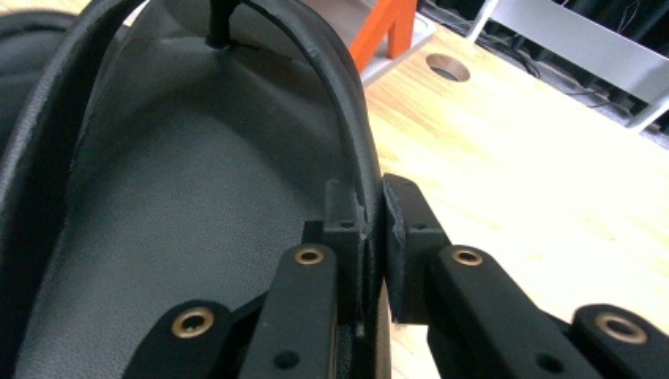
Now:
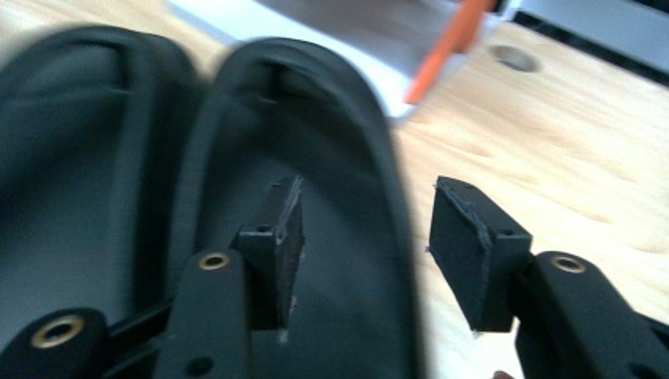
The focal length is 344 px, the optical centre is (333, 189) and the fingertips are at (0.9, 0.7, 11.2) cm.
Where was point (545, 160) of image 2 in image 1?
[453, 167]
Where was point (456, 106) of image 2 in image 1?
[376, 110]
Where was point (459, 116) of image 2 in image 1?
[378, 119]
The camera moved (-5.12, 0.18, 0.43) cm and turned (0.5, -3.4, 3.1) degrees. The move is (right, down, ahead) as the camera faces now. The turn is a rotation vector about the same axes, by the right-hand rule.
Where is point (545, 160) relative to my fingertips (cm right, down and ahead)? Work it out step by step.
Same point in image 1: (453, 167)
Lens distortion: small
Without the rotation = (453, 167) rotated by (-0.5, 3.4, -3.1) degrees = (475, 162)
Disparity in x = 475 - 545 = -70 px
Pixels from centre = 475 - 333 = 142 px
Depth = (focal length * move right - pixels from centre * move ahead) / disparity = (344 * (-5.12) - 142 * 0.43) / (-70) = (-1761.28 - 61.06) / (-70) = -1822.34 / (-70) = 26.0 cm
Right of the camera = (x - centre x) * depth / focal length = (545 - 333) * 26.0 / 344 = 16.0 cm
Down from the camera = (y - centre y) * depth / focal length = (160 - 189) * 26.0 / 344 = -2.2 cm
Offset = (right, down, depth) - fingertips = (16.0, -2.2, 26.0) - (0.9, 0.7, 11.2) = (15.1, -2.9, 14.8) cm
Would the fingertips close on that exact spot? no
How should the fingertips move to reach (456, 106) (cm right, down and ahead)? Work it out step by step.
Same point in image 1: (376, 110)
Lens distortion: small
Without the rotation = (376, 110) rotated by (-0.5, 3.4, -3.1) degrees = (392, 110)
Disparity in x = 392 - 456 = -64 px
Pixels from centre = 392 - 333 = 59 px
Depth = (focal length * move right - pixels from centre * move ahead) / disparity = (344 * (-5.12) - 59 * 0.43) / (-64) = (-1761.28 - 25.37) / (-64) = -1786.65 / (-64) = 27.9 cm
Right of the camera = (x - centre x) * depth / focal length = (456 - 333) * 27.9 / 344 = 10.0 cm
Down from the camera = (y - centre y) * depth / focal length = (106 - 189) * 27.9 / 344 = -6.7 cm
Offset = (right, down, depth) - fingertips = (10.0, -6.7, 27.9) - (0.9, 0.7, 11.2) = (9.1, -7.4, 16.7) cm
Would the fingertips close on that exact spot? no
